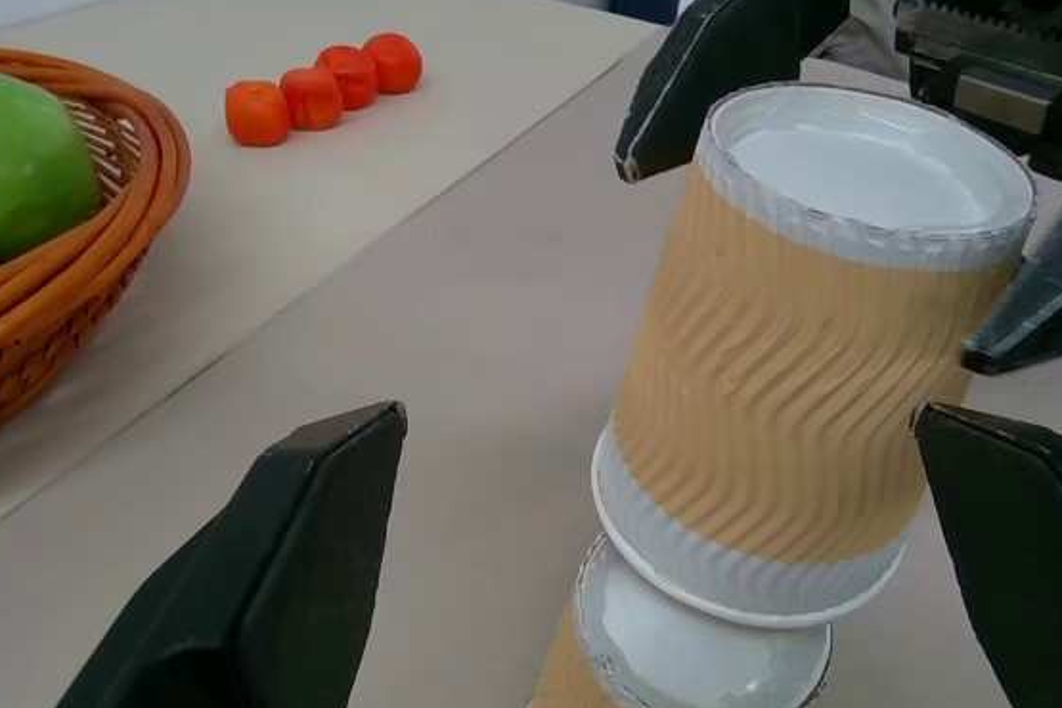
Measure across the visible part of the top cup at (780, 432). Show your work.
Actual size ≈ 9.7 cm
Endpoints: (720, 615), (892, 100)
Size in pixels = √((892 − 720)² + (615 − 100)²) = 543 px
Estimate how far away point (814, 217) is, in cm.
10.6
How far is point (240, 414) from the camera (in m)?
0.293
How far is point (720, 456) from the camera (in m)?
0.129
